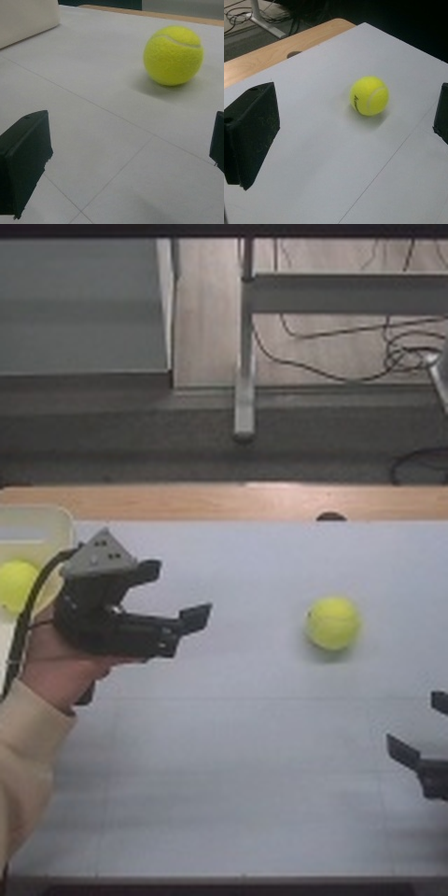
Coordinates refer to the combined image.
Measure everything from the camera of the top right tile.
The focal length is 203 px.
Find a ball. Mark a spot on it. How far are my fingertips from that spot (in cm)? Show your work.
Where the fingertips would meet: at (353, 103), depth ≈ 10.8 cm
Ball: at (369, 96), depth ≈ 32.0 cm
Forward = object depth - fingertip depth = 32.0 - 10.8 = 21.2 cm
Right of the fingertips ≈ 3.5 cm
Down from the fingertips ≈ -2.0 cm
Total distance = √(forward² + right² + down²) = √(21.2² + 3.5² + (-2.0)²) = 21.6 cm
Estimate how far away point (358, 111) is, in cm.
34.4
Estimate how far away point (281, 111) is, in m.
0.347
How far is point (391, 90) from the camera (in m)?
0.422
